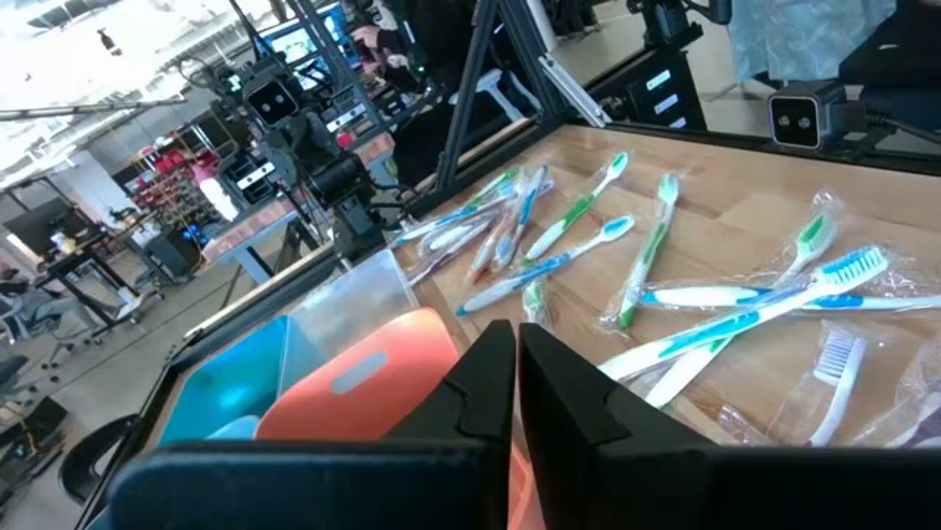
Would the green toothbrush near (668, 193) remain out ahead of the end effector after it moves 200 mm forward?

yes

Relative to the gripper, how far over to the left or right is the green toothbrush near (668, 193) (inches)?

6.6 in to the right

